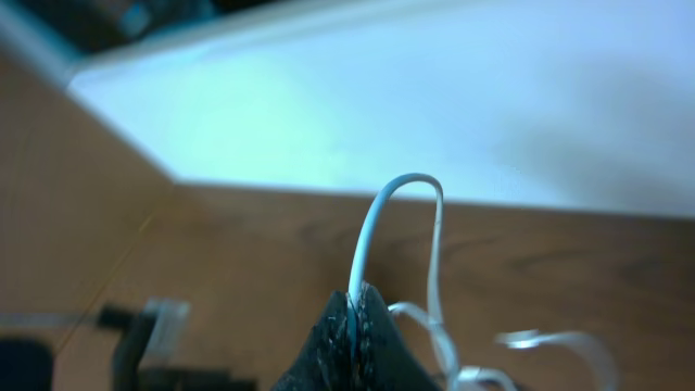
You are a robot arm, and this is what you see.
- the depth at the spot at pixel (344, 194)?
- 74 cm
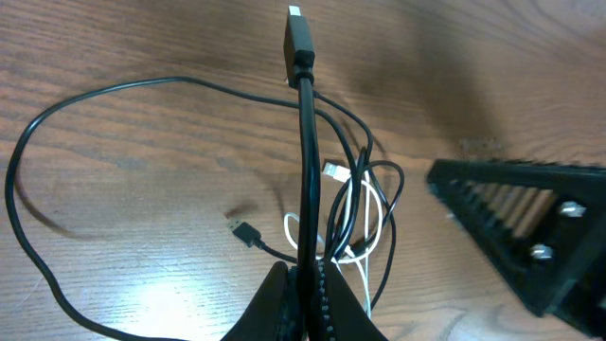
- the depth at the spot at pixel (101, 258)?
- 24 cm
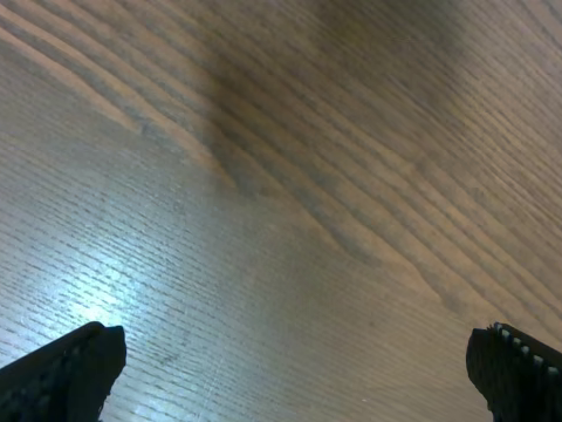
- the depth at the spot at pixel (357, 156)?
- 23 cm
